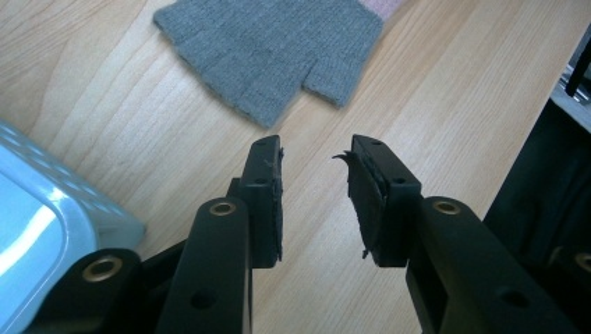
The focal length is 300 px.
### Where along the depth axis is the point at [181, 206], counting from the camera?
(A) 16.2 centimetres
(B) 29.1 centimetres
(C) 9.0 centimetres
A

### Where along the depth axis is the point at [520, 160], counting from the camera?
(A) 9.8 centimetres
(B) 21.2 centimetres
B

### Where along the depth axis is the point at [49, 99], counting from the camera?
(A) 64.5 centimetres
(B) 16.1 centimetres
(C) 32.3 centimetres
(D) 129.0 centimetres
B

### Where along the depth axis is the point at [298, 184], counting from the camera?
(A) 17.5 centimetres
(B) 35.4 centimetres
A

### Where along the depth axis is the point at [220, 201], counting from the camera?
(A) 15.9 centimetres
(B) 7.8 centimetres
B

### Where along the depth axis is the point at [375, 315], counting from the camera?
(A) 10.0 centimetres
(B) 16.8 centimetres
(C) 28.3 centimetres
(D) 47.5 centimetres
B

